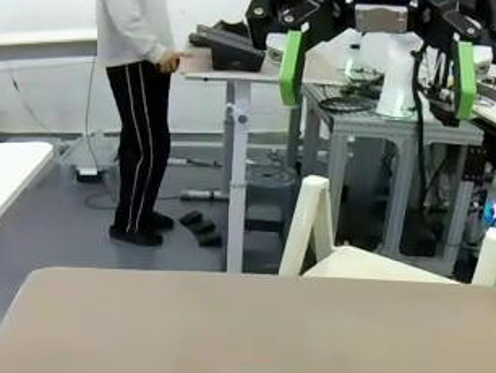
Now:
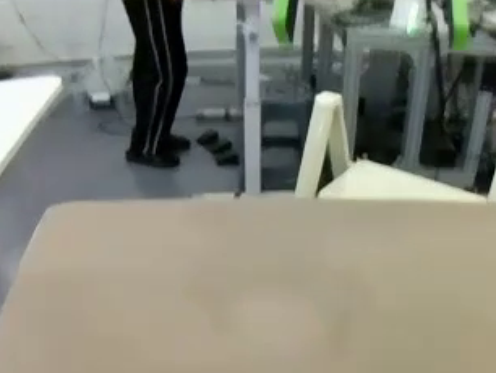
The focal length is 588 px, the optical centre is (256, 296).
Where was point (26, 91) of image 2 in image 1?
[16, 153]
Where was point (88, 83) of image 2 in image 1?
[77, 156]
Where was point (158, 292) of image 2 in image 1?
[140, 361]
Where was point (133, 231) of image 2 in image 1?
[118, 299]
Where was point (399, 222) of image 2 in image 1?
[385, 303]
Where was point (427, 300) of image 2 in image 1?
out of view
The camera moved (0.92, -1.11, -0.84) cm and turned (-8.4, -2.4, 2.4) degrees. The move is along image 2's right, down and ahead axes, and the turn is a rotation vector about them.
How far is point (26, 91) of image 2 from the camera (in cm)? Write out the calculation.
In image 1: (16, 153)
Lens distortion: too large to triangulate
Depth ≈ 102.7 cm
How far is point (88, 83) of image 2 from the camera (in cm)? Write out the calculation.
In image 1: (77, 156)
Lens distortion: too large to triangulate
Depth ≈ 322.1 cm
